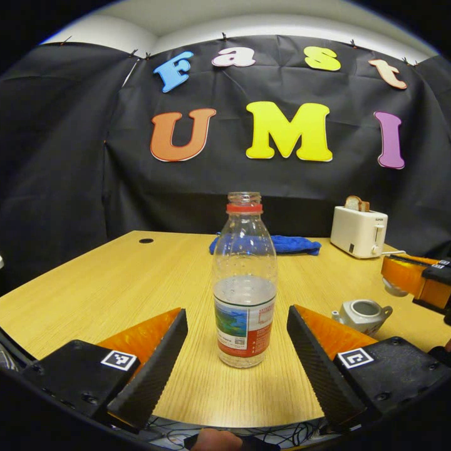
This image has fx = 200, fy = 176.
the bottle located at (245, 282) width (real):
53 millimetres
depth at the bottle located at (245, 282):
150 millimetres
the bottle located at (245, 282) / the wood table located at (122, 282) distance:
324 millimetres
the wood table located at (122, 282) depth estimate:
348 millimetres
